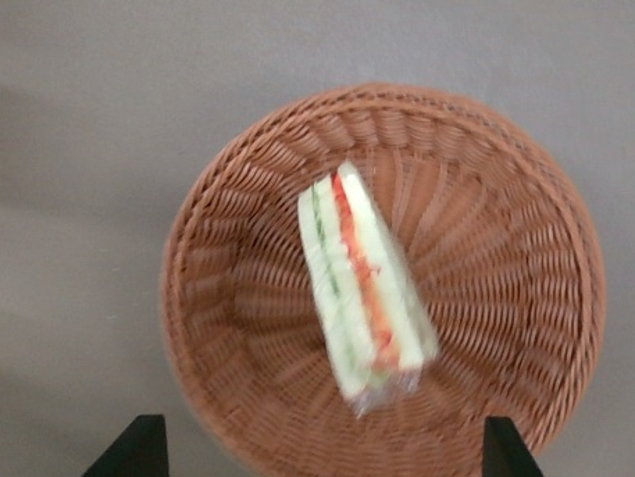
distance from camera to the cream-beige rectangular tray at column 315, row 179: No cream-beige rectangular tray visible
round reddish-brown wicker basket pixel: column 505, row 330
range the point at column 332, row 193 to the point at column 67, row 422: 295 mm
